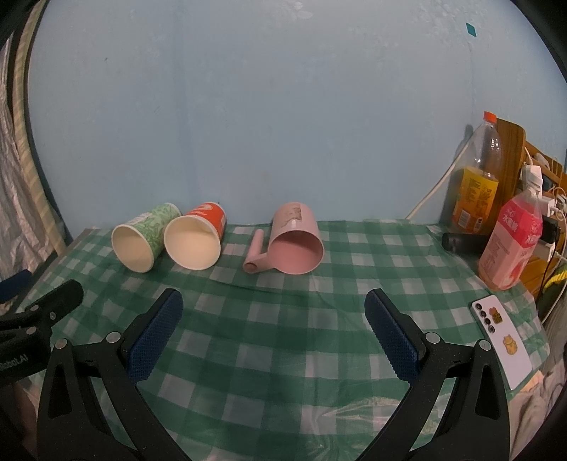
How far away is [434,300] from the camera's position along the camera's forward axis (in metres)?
0.234

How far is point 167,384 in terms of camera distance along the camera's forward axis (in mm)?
161

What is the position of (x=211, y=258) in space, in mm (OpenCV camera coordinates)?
(-95, 42, 315)

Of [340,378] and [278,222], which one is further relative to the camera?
[278,222]

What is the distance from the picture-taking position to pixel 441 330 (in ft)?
0.631

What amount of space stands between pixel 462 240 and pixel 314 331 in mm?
326

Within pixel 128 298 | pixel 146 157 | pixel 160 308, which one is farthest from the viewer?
pixel 146 157

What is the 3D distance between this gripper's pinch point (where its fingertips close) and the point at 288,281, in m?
0.168

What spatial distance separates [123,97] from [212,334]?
17.12 inches

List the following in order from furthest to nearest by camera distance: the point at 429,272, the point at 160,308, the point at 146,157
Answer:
the point at 146,157
the point at 429,272
the point at 160,308

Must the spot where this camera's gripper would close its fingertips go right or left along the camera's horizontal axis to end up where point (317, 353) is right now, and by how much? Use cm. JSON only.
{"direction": "right", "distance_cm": 4.3}

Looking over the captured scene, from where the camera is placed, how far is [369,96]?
28.7 centimetres

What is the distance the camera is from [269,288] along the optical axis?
0.283 m

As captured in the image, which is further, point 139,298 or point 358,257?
point 358,257

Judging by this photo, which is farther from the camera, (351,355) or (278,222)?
(278,222)

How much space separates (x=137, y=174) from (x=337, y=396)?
1.574 ft

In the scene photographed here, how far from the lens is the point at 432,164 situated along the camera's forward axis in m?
0.334

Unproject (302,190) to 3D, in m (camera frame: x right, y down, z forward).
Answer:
(0.047, -0.071, 0.383)

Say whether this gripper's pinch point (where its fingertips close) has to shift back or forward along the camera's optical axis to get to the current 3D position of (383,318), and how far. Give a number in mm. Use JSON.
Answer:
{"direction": "back", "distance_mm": 43}

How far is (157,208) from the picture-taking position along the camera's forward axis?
1.152ft

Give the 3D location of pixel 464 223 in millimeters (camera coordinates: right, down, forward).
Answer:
(380, -14, 319)

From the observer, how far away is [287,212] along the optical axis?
31.5 centimetres

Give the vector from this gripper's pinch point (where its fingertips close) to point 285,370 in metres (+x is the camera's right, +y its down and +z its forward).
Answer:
(0.009, 0.101, 0.055)

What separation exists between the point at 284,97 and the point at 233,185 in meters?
0.176

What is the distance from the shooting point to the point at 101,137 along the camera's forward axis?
0.321 m

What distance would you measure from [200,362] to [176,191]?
313 mm

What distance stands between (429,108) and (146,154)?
53.5 cm
